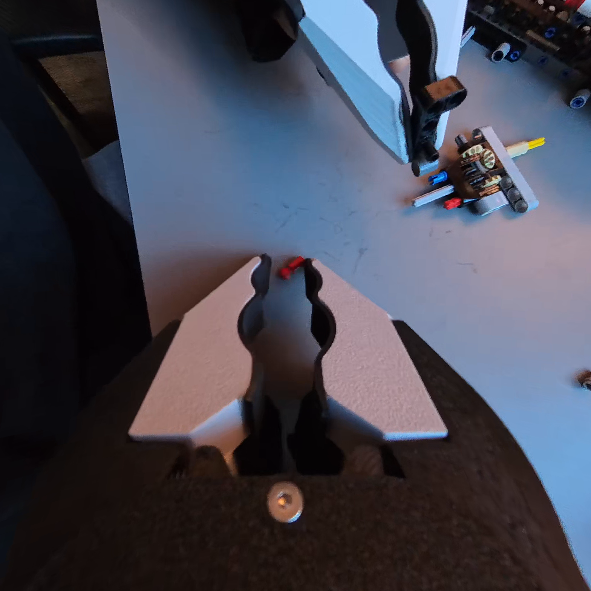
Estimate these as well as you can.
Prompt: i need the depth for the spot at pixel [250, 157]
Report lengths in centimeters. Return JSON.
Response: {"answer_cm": 16.9}

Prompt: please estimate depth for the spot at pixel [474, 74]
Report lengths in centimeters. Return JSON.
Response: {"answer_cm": 19.5}

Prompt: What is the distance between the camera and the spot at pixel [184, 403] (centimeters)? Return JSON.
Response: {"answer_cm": 6.9}

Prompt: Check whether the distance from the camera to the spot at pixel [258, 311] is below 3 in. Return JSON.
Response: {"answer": false}

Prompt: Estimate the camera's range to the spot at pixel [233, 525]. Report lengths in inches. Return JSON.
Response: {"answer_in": 1.8}

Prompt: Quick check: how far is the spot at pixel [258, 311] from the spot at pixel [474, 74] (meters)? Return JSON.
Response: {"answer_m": 0.213}

